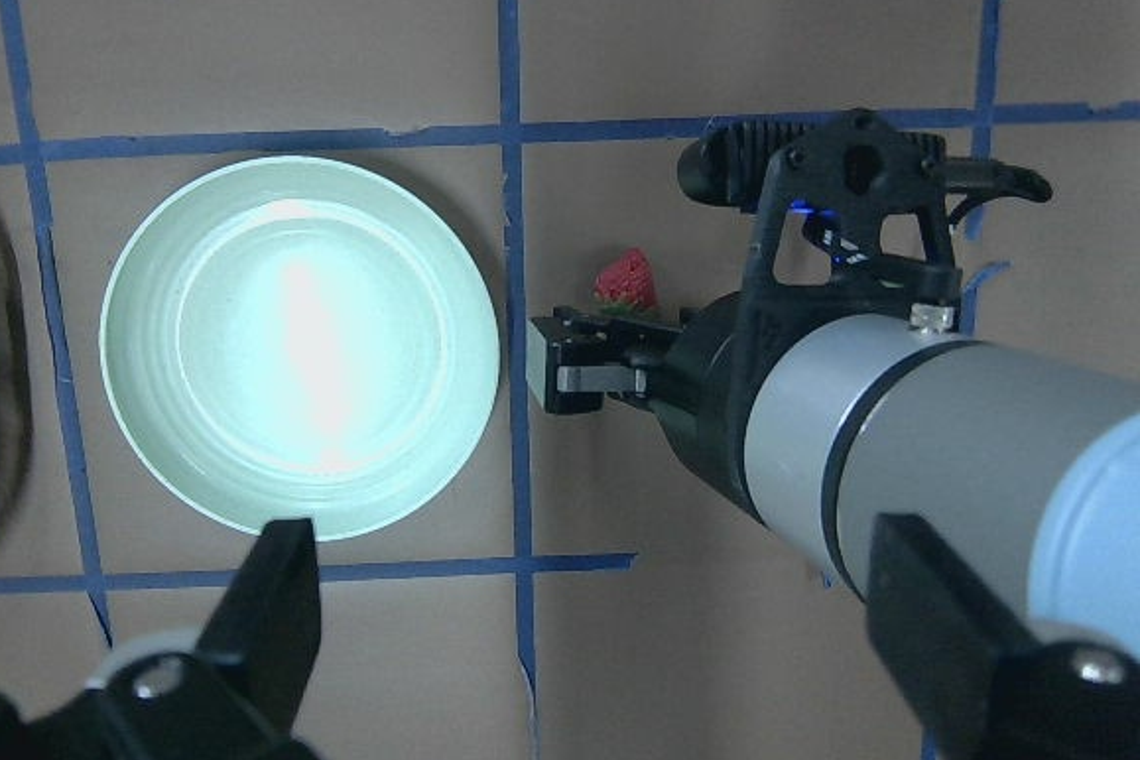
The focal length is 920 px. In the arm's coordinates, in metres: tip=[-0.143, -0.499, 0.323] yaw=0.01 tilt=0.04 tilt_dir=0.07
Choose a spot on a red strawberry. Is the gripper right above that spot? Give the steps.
Red strawberry: at (625, 284)
Spot straight below the gripper: (535, 265)
Gap right in the picture: about 0.044 m
Gap up in the picture: about -0.008 m
Picture right, in the arm's axes = (cos(yaw), sin(yaw)) = (cos(0.01), sin(0.01)) = (1.000, 0.010)
Picture up, in the arm's axes = (-sin(yaw), cos(yaw)) = (-0.010, 1.000)
Move = gap right * picture right + gap up * picture up = 0.044 * (1.000, 0.010) + (-0.008) * (-0.010, 1.000) = (0.044, -0.008) m
Goal = tip + move = (-0.143, -0.499) + (0.044, -0.008) = (-0.099, -0.507) m
Distance to move = sqrt(0.044^2 + (-0.008)^2) = 0.045 m
Lined up (within 0.02 m)? 0.045 >= 0.02, so no
